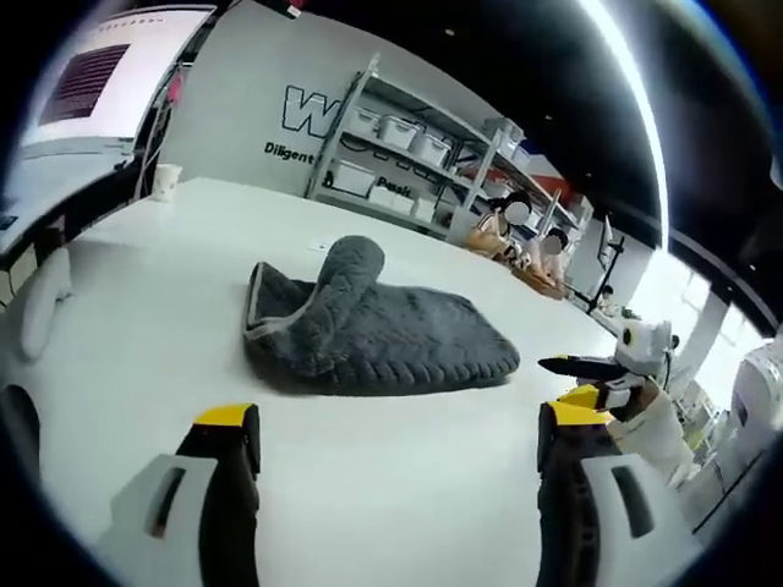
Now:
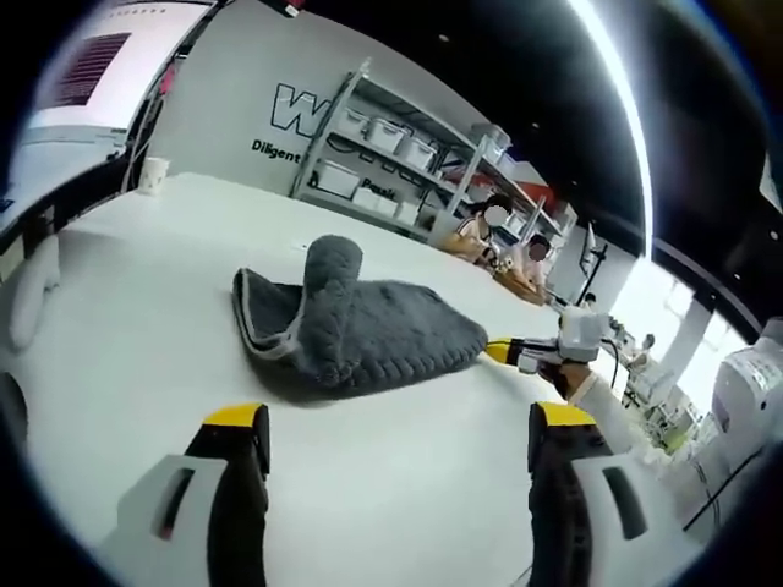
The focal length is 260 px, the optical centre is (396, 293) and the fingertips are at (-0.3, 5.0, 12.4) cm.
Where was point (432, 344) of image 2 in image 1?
[449, 354]
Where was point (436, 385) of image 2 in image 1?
[452, 396]
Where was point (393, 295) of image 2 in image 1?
[418, 301]
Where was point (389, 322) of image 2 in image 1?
[403, 326]
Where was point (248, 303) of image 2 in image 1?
[258, 295]
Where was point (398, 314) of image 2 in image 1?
[415, 320]
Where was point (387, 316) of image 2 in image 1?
[402, 319]
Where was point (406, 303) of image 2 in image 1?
[430, 311]
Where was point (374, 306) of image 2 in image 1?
[391, 309]
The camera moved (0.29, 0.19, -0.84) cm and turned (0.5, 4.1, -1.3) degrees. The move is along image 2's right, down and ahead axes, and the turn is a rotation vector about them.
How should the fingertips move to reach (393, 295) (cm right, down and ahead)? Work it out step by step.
Match in image 1: (418, 301)
Lens distortion: small
Corrected for the turn = (418, 301) rotated by (-0.5, -4.1, 1.3) degrees = (399, 304)
Disparity in y = 304 - 295 = 9 px, too small to triangulate
Estimated depth ≈ 38.7 cm
Right of the camera = (x - centre x) × depth / focal length = (393 - 396) × 38.7 / 260 = -0.4 cm
Down from the camera = (y - centre y) × depth / focal length = (295 - 293) × 38.7 / 260 = 0.3 cm
Offset = (right, down, depth) - fingertips = (-0.4, 0.3, 38.7) - (-0.3, 5.0, 12.4) = (-0.1, -4.7, 26.3) cm
Would closing now pinch that exact spot? no
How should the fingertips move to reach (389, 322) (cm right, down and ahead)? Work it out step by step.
Match in image 1: (403, 326)
Lens distortion: small
Corrected for the turn = (403, 326) rotated by (-0.5, -4.1, 1.3) degrees = (384, 328)
Disparity in y = 328 - 322 = 6 px, too small to triangulate
Estimated depth ≈ 31.4 cm
Right of the camera = (x - centre x) × depth / focal length = (389 - 396) × 31.4 / 260 = -0.8 cm
Down from the camera = (y - centre y) × depth / focal length = (322 - 293) × 31.4 / 260 = 3.5 cm
Offset = (right, down, depth) - fingertips = (-0.8, 3.5, 31.4) - (-0.3, 5.0, 12.4) = (-0.5, -1.5, 19.0) cm
Would closing now pinch that exact spot? no
